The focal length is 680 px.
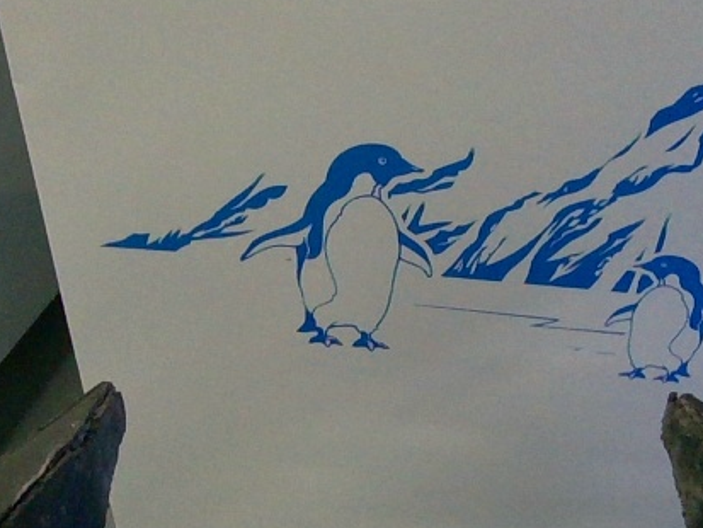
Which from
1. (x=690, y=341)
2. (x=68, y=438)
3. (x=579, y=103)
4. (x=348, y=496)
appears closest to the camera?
(x=68, y=438)

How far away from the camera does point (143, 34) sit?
1.068 feet

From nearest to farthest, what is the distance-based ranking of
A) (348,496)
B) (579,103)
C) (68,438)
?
(68,438)
(579,103)
(348,496)

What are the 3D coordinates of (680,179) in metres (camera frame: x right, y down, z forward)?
(0.157, -0.040, 0.327)

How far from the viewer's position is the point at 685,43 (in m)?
0.296

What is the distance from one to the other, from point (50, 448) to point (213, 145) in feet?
0.934

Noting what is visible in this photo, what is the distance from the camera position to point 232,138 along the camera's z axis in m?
0.347

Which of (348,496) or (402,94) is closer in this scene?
(402,94)

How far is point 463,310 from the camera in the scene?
1.253 feet

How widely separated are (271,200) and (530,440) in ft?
0.718

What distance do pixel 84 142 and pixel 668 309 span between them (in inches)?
12.79

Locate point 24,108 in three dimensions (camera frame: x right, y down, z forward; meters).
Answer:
(-0.174, -0.083, 0.355)

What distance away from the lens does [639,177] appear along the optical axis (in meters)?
0.329

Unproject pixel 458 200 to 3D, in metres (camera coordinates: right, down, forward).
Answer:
(0.054, -0.032, 0.347)

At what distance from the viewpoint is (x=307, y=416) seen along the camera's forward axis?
0.439 metres

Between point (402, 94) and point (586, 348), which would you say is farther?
point (586, 348)

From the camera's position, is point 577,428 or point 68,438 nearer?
point 68,438

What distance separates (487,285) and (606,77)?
121 millimetres

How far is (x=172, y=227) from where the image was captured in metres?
0.380

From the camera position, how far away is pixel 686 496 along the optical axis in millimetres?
95

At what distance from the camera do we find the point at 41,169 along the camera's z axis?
14.65 inches

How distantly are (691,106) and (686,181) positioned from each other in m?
0.037

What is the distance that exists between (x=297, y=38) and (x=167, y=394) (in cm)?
25.1
